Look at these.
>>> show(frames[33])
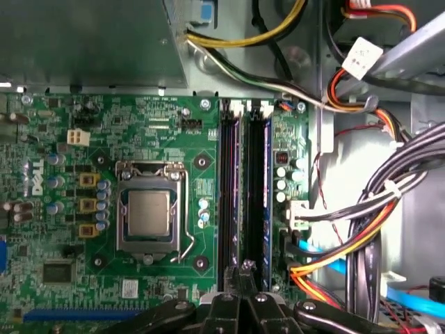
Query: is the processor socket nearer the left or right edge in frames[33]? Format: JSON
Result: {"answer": "left"}
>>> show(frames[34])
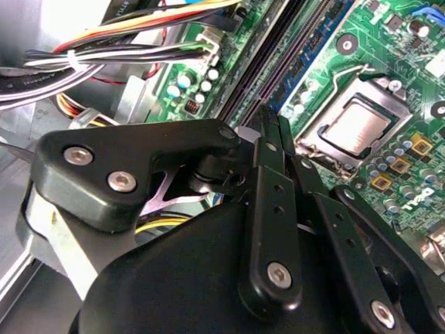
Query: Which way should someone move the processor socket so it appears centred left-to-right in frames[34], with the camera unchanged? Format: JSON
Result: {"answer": "left"}
